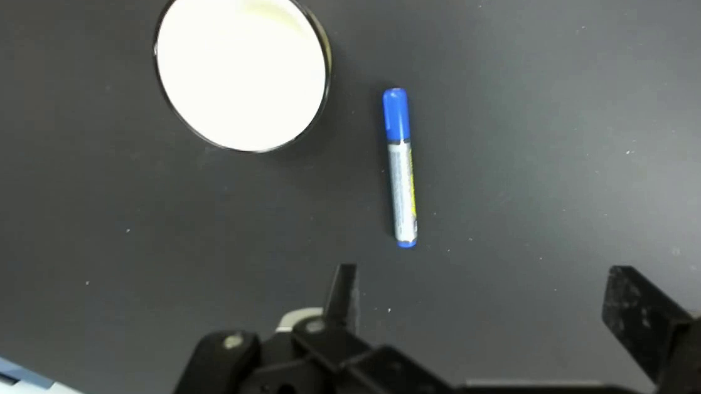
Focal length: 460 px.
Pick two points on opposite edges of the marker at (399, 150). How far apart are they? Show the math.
True span ≈ 12.7 cm
Edges: (394, 88), (407, 247)
Apparent span = √((407 - 394)² + (247 - 88)²) = 160 px
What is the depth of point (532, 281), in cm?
42.7
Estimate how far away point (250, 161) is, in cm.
36.4
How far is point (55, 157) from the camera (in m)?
0.35
